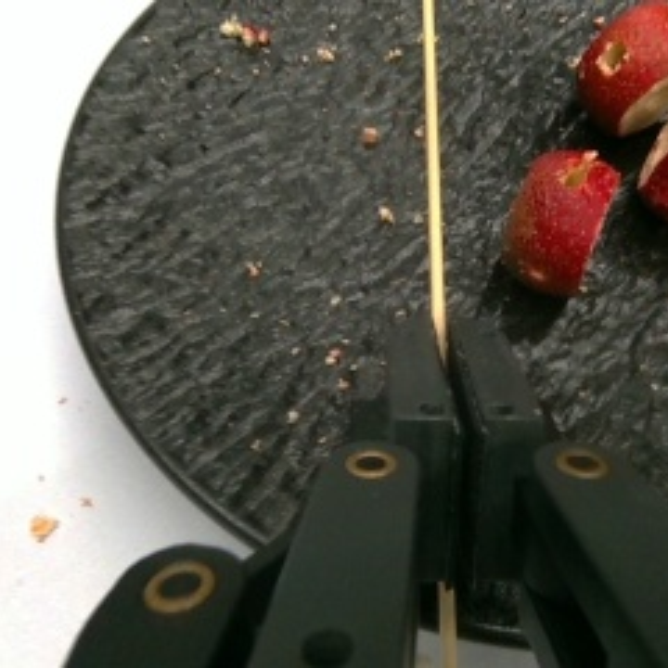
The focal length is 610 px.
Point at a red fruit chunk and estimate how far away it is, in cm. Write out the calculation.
Pixel: (569, 187)
Endpoints: (531, 285), (581, 152)
Size in the image = sqrt((581 - 531)^2 + (285 - 152)^2) = 142 px
Physical size: about 2.7 cm
Depth = focal length * physical size / size in the image = 610 * 2.7 / 142 = 11.6 cm
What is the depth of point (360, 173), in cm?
14.9
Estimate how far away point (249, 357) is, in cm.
11.9
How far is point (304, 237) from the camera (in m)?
0.138
